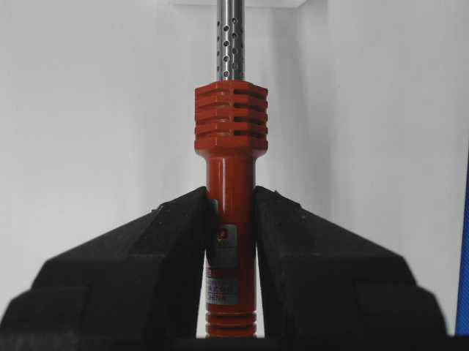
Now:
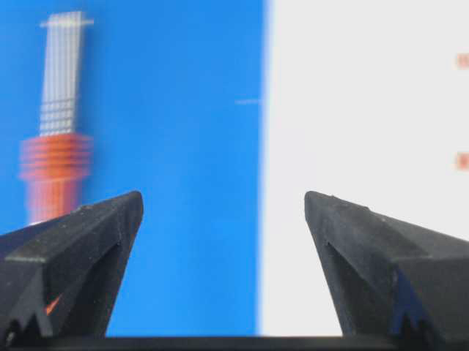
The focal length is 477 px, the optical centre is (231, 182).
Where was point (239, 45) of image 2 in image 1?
out of view
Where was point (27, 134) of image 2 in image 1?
out of view
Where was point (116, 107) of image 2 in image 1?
out of view
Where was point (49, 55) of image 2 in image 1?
out of view
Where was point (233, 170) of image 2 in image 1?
out of view
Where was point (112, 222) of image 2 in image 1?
on the gripper
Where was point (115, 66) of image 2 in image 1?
out of view
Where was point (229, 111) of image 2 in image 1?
out of view
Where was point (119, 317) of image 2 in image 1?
out of view
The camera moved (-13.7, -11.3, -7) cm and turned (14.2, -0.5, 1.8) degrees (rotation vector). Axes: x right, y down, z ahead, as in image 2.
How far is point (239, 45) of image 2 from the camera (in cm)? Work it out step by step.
In image 1: out of view, so can't triangulate
Estimated depth ≈ 29.6 cm
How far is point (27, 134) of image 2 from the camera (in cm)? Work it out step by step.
In image 1: out of view, so can't triangulate
Estimated depth ≈ 27.6 cm
